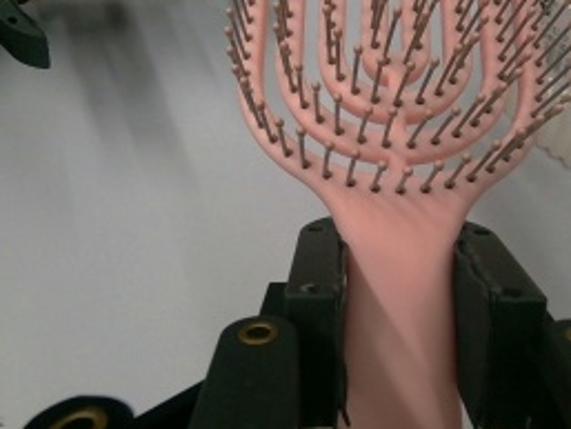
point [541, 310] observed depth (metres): 0.066
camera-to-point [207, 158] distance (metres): 0.250
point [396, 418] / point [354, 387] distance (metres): 0.009
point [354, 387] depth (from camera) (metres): 0.081
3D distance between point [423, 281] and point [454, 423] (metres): 0.025
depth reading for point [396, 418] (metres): 0.078
